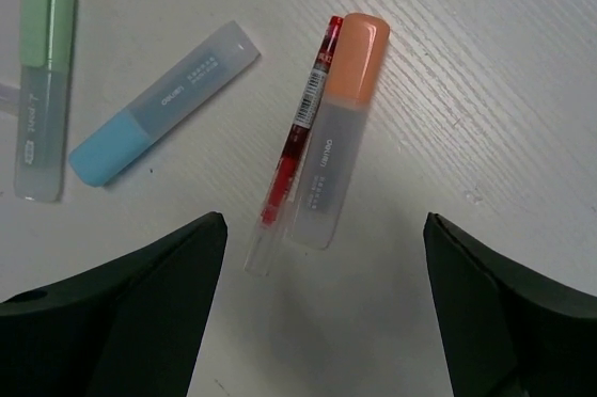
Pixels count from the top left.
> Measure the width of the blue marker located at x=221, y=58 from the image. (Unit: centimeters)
2.2 cm
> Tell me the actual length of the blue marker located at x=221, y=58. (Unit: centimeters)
11.6 cm
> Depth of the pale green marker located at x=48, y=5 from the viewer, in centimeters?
21.9 cm
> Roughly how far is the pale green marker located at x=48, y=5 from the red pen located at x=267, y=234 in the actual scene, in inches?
6.6 in
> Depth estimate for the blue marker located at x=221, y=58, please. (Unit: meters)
0.213 m
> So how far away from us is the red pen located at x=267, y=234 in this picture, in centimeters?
22.6 cm
